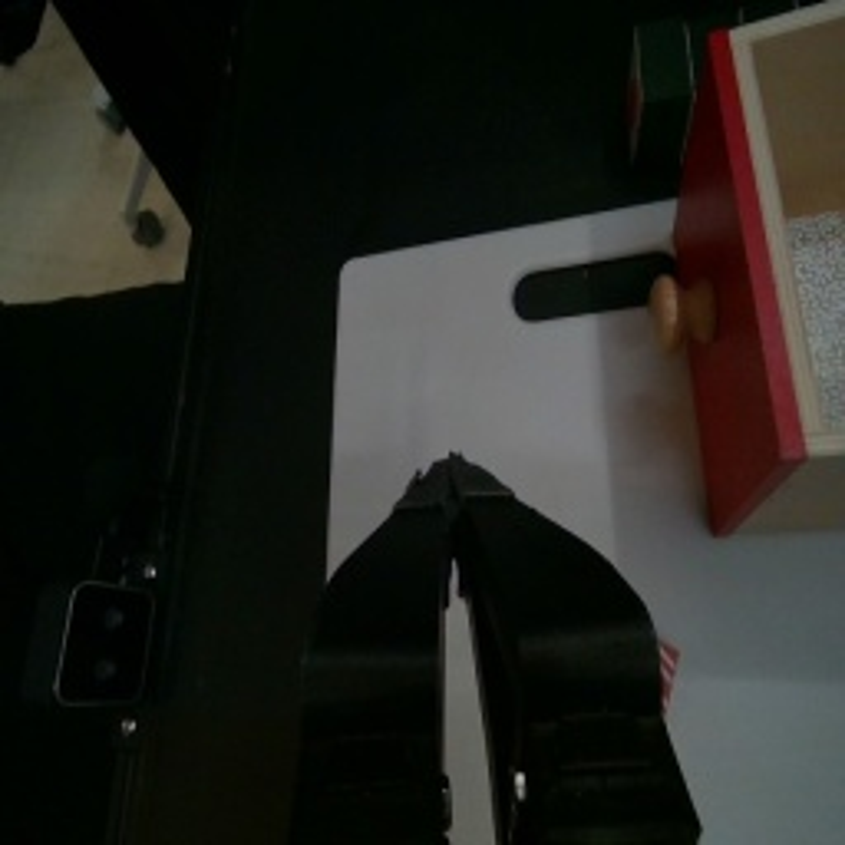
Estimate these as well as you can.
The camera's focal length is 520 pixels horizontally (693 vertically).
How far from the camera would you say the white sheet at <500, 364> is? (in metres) 0.268 metres.
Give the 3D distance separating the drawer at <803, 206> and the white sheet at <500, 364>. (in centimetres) 15.0 centimetres.
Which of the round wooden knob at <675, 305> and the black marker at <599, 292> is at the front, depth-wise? The round wooden knob.
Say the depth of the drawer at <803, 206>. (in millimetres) 239 millimetres.
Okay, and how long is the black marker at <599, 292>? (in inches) 2.9 inches.
